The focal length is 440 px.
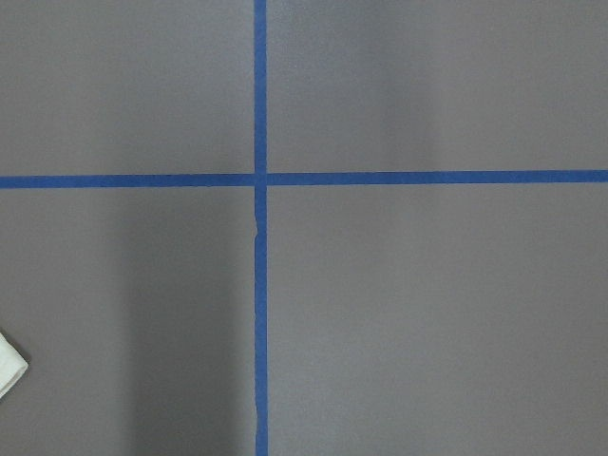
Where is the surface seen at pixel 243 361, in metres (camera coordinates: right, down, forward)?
(-0.049, 0.108, 0.351)

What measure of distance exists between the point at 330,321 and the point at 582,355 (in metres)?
0.20

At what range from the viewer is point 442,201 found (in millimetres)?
350

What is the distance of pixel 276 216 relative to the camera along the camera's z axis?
0.35 metres

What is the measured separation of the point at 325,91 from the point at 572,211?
8.60 inches

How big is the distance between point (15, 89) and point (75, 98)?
5.0 centimetres

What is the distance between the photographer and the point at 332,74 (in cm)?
35.0

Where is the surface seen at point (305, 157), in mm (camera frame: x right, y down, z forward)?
(0, -55, 351)

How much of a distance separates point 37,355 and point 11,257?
0.08 m

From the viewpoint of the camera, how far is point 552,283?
1.146ft

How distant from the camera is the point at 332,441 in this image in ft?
1.15

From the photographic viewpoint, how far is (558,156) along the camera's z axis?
0.35m

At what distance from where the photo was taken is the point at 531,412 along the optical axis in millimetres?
350

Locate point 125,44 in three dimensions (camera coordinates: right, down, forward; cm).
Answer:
(-14.4, -14.6, 35.2)

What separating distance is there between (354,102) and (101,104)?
0.666 ft

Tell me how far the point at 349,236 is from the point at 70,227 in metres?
0.22

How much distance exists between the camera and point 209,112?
351 mm

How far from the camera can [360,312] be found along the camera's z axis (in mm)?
351
